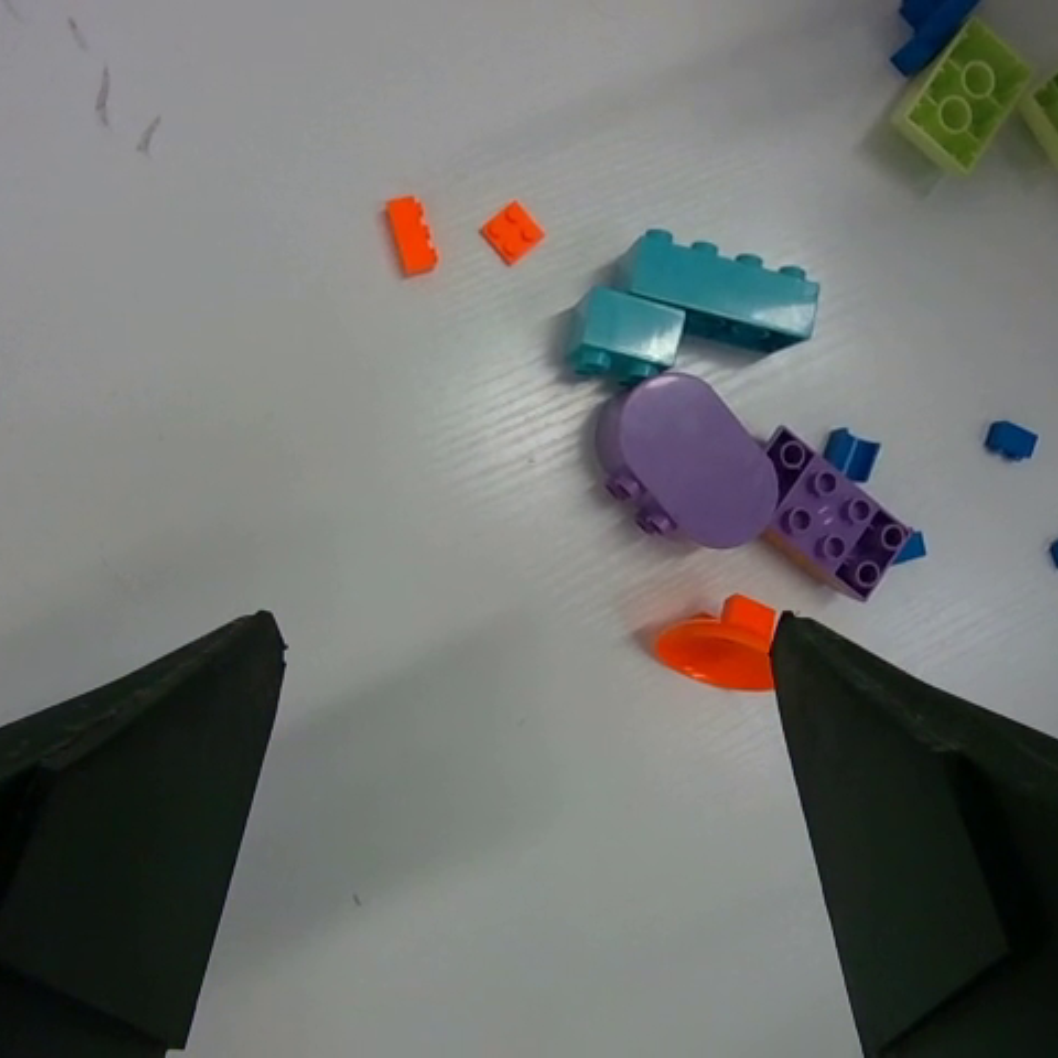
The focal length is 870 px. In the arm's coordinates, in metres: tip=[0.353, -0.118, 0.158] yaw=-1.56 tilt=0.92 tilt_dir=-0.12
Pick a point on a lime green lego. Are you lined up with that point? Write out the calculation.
Lime green lego: pixel (957, 104)
Where the gripper would land if it went straight down: (468, 599)
Gap right in the image ≈ 0.173 m
Gap up in the image ≈ 0.174 m
Image right, in the arm's axes = (cos(yaw), sin(yaw)) = (cos(-1.56), sin(-1.56)) = (0.011, -1.000)
Image up, in the arm's axes = (-sin(yaw), cos(yaw)) = (1.000, 0.011)
Move = gap right × image right + gap up × image up = 0.173 × (0.011, -1.000) + 0.174 × (1.000, 0.011) = (0.176, -0.171) m
New position = tip + move = (0.353, -0.118) + (0.176, -0.171) = (0.529, -0.289) m
Length of the move = √(0.176² + (-0.171)²) = 0.245 m
Lined up (within 0.02 m)? 0.245 ≥ 0.02, so no
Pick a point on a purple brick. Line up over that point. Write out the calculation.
Purple brick: pixel (829, 523)
Where the gripper would land if it went straight down: (468, 599)
Gap right in the image ≈ 0.124 m
Gap up in the image ≈ 0.025 m
Image right, in the arm's axes = (cos(yaw), sin(yaw)) = (cos(-1.56), sin(-1.56)) = (0.011, -1.000)
Image up, in the arm's axes = (-sin(yaw), cos(yaw)) = (1.000, 0.011)
Move = gap right × image right + gap up × image up = 0.124 × (0.011, -1.000) + 0.025 × (1.000, 0.011) = (0.026, -0.124) m
New position = tip + move = (0.353, -0.118) + (0.026, -0.124) = (0.379, -0.242) m
Length of the move = √(0.026² + (-0.124)²) = 0.127 m
Lined up before moving (within 0.02 m)? 0.127 ≥ 0.02, so no
